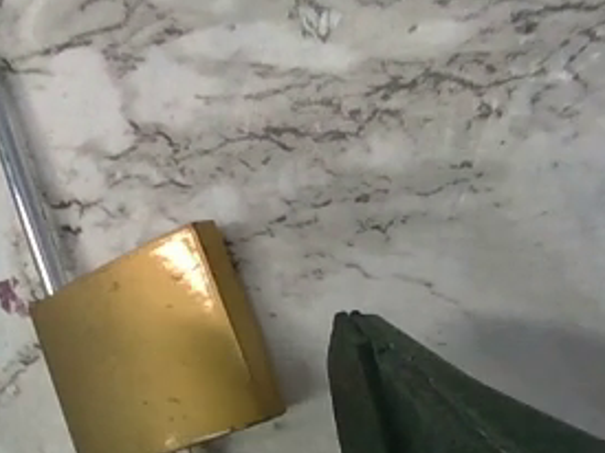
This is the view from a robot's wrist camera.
Give me the range from the camera to the spot at x=295, y=372.

7.5 inches

Give me the range from the camera to the spot at x=238, y=284.

7.7 inches

Give me the range from the camera to the spot at x=45, y=297.

8.0 inches

Give me the range from the camera to the spot at x=289, y=181.

7.5 inches

Give me the range from the camera to the spot at x=91, y=341.

7.7 inches

Give me the range from the camera to the spot at x=157, y=258.

7.3 inches

How far does the camera sit from the spot at x=27, y=317?

8.9 inches

Please give distance of the spot at x=91, y=341 from the spot at x=295, y=372.

1.9 inches

